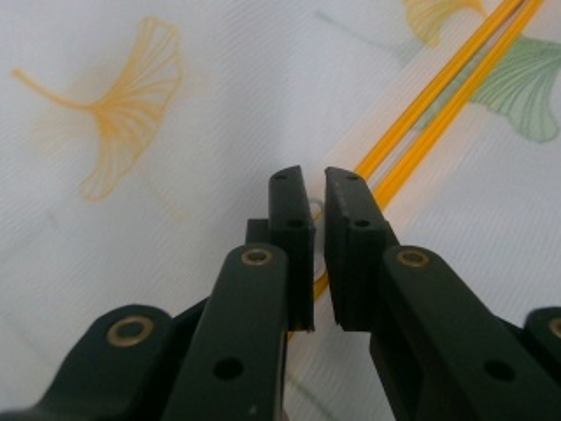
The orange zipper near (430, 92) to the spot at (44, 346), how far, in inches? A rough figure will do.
6 in
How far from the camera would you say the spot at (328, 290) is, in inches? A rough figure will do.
4 in
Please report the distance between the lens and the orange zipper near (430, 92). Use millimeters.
134 mm
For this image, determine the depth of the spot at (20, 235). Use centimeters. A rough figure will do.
11 cm
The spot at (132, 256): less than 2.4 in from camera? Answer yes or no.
no
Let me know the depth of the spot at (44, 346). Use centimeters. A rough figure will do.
10 cm
